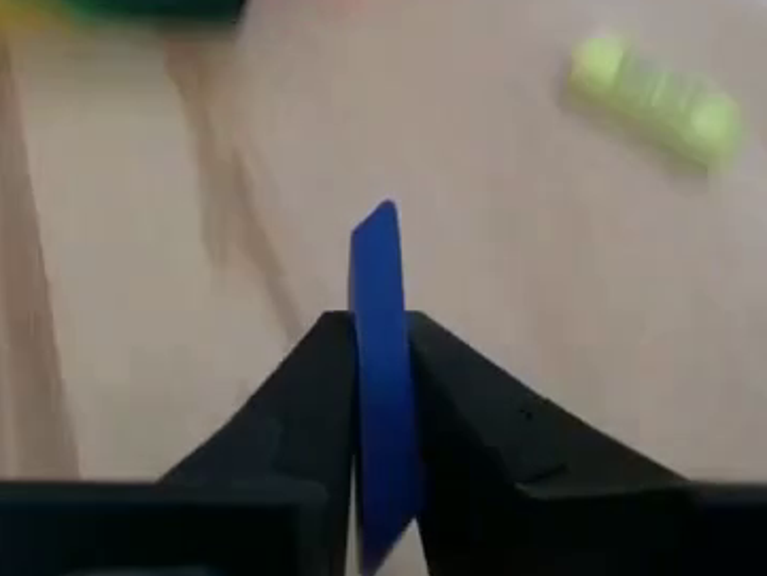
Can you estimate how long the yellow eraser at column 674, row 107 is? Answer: About 4.8 centimetres
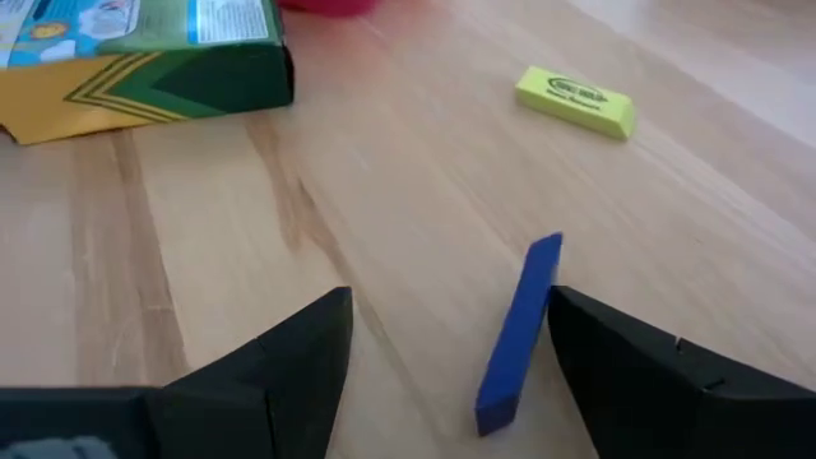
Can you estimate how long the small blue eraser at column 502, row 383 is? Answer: About 5.2 centimetres
